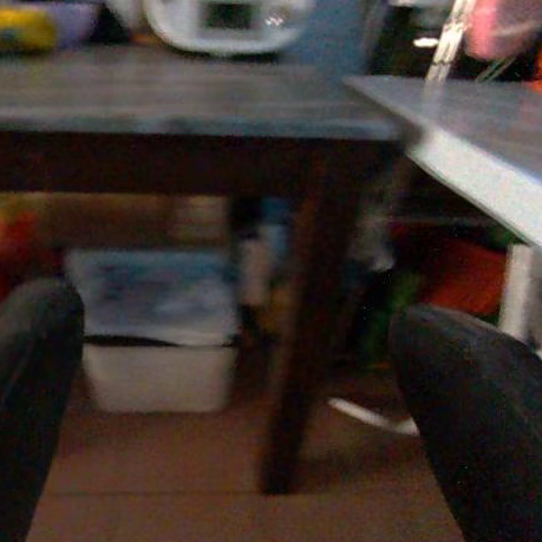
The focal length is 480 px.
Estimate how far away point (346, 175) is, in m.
0.526
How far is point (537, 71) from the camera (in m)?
0.767
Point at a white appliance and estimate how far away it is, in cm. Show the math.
Position in the image: (222, 28)
Edge pixels: (152, 28), (304, 28)
Size in pixels = 304 - 152 = 152 px
Actual size ≈ 25.1 cm
Depth = focal length * actual size / size in pixels = 480 * 25.1 / 152 = 79.3 cm
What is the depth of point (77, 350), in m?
0.094
